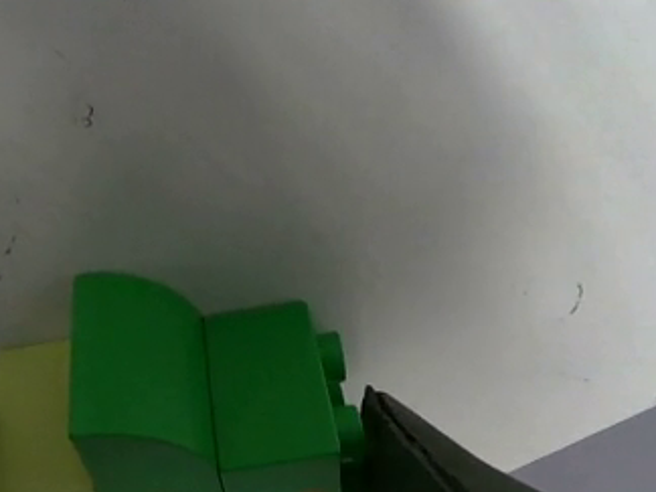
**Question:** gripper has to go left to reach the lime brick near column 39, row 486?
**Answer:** yes

